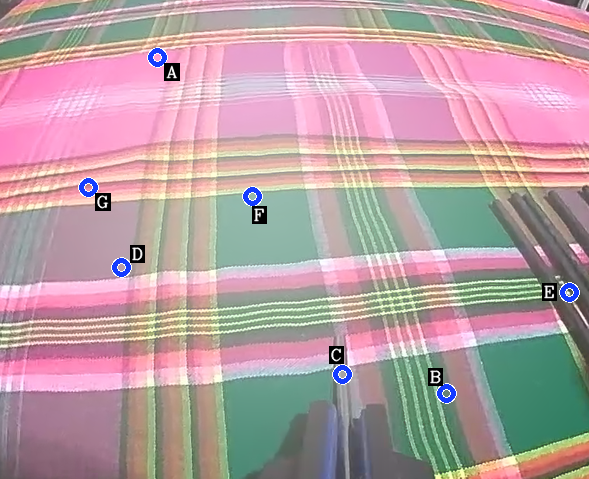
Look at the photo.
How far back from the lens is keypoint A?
The distance between the lens and keypoint A is 258 mm.
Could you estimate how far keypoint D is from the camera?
Measured from the camera, keypoint D is 154 mm away.
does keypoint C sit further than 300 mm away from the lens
no
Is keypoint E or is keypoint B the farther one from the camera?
Of keypoint E and keypoint B, the one with the larger depth is keypoint E.
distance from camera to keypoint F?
Keypoint F appears at a camera distance of 180 mm.
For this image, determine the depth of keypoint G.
Keypoint G sits 180 mm from the camera.
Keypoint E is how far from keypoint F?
A straight line from keypoint F to keypoint E would be 127 mm long.
